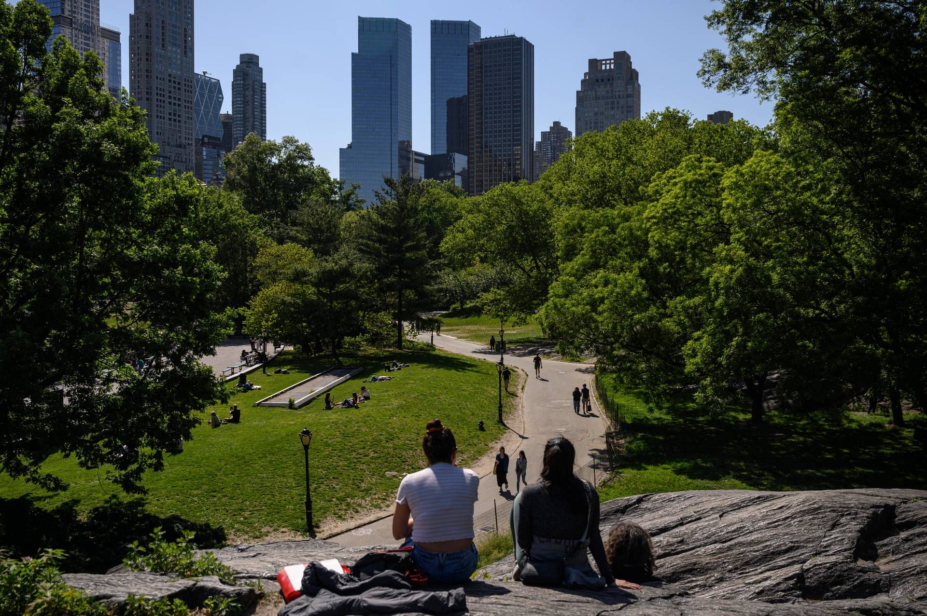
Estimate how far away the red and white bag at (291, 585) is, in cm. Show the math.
Edges: (293, 565), (287, 602)
True size ≈ 34.5 cm
Apparent size = √((293 − 287)² + (602 − 565)²) = 37 px
Focal length ≈ 640 px
Depth = focal length × true size / apparent size = 640 × 34.5 / 37 = 596.8 cm
